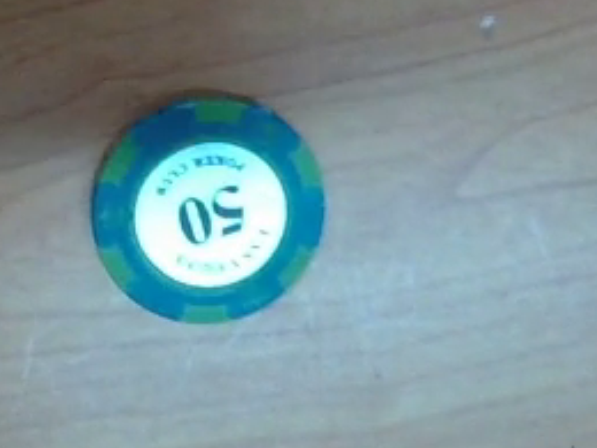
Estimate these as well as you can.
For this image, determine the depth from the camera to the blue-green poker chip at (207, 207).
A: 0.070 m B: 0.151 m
B: 0.151 m
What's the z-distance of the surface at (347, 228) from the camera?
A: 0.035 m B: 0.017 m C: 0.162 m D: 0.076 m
C: 0.162 m
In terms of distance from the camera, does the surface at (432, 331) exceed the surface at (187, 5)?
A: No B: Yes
B: Yes
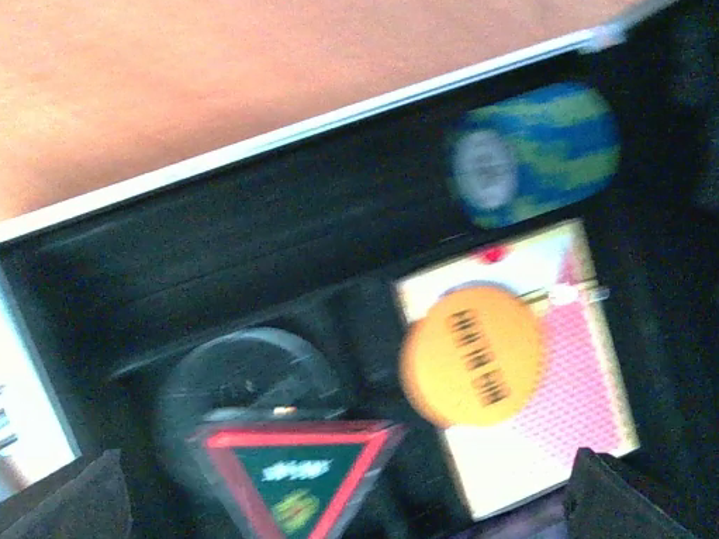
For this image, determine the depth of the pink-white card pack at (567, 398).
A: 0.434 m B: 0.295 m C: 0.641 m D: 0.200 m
D: 0.200 m
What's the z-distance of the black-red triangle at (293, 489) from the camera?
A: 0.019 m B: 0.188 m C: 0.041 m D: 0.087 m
B: 0.188 m
